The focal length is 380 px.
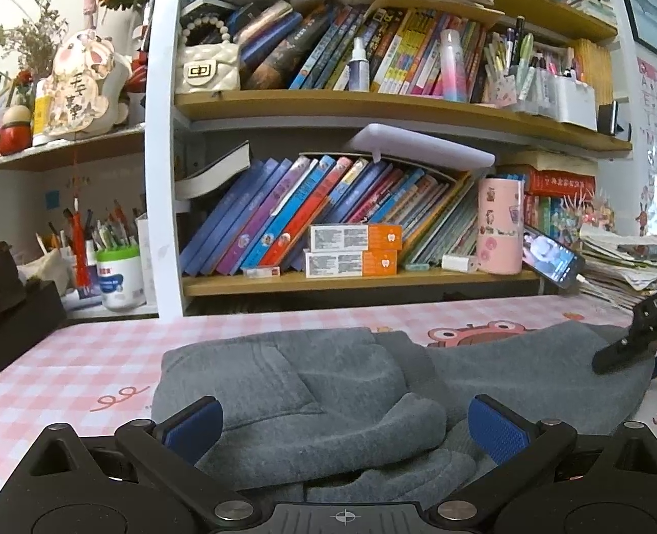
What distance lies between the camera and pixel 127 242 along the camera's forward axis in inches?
26.10

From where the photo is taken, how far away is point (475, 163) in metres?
0.576

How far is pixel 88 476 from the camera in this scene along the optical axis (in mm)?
59

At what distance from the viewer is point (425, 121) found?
66.2 centimetres

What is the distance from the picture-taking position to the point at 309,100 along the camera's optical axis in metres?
0.544

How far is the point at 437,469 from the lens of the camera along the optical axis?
156 millimetres

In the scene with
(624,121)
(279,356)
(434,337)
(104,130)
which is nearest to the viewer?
(279,356)

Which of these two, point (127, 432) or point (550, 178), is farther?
point (550, 178)

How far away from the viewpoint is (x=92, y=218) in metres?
0.704

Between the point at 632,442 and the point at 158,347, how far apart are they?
457 millimetres

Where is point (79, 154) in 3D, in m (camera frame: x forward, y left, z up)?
(0.633, 0.508, 0.242)

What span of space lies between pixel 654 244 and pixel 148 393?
33.42 inches

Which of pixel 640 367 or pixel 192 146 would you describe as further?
pixel 192 146

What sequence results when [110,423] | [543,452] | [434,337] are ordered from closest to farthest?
[543,452] < [110,423] < [434,337]

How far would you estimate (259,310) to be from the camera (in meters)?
0.604

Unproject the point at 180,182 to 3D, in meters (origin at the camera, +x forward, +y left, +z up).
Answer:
(0.545, 0.226, 0.132)

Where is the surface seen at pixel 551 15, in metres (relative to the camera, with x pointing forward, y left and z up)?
(0.582, -0.464, 0.562)

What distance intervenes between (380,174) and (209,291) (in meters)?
0.342

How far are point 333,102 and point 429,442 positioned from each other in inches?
20.36

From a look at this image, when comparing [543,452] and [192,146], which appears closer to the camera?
[543,452]

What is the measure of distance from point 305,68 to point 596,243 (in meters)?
0.619

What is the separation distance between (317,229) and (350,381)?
38.8 centimetres

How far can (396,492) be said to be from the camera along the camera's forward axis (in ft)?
0.457
